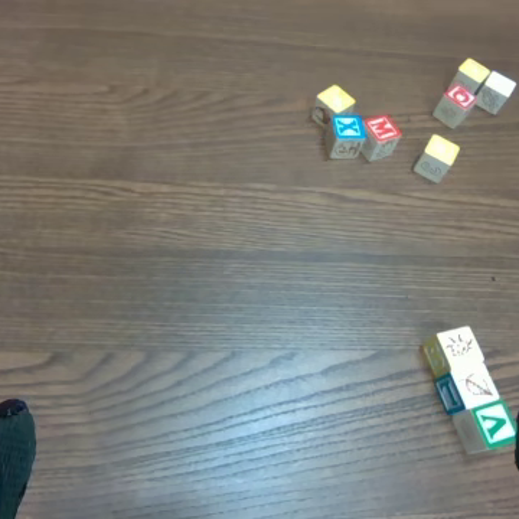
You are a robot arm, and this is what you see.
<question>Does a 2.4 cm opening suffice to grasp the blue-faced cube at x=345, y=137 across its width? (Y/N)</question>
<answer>N</answer>
